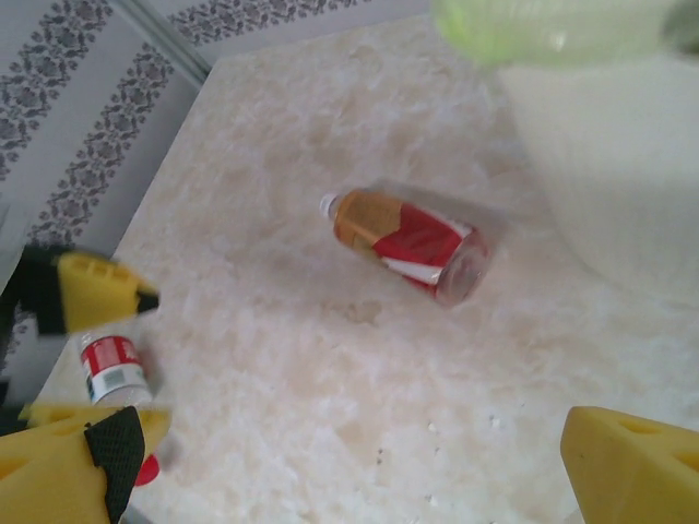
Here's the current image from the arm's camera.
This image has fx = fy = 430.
1. Which of the surface at (x=107, y=252) or the surface at (x=274, y=224) is the shorter distance from the camera?
the surface at (x=274, y=224)
2. checking depth order, the surface at (x=431, y=486) or the surface at (x=619, y=252) nearer the camera?
the surface at (x=619, y=252)
3. Compare the surface at (x=67, y=273) with the surface at (x=89, y=425): which one is closer to the camera?
the surface at (x=89, y=425)
4. Depth to the surface at (x=526, y=328), please.
35.1 cm
5. what's the real distance the surface at (x=107, y=252) to the surface at (x=67, y=273)
59.3 cm
6. How far apart, point to point, are the surface at (x=526, y=328) and the surface at (x=89, y=425)?
33.4 cm
